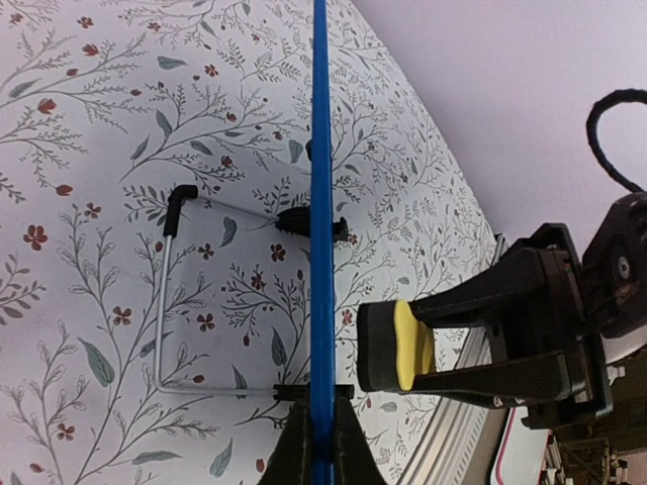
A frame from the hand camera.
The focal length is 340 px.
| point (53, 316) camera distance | 165 mm |
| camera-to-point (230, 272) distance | 265 mm |
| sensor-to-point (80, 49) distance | 220 mm |
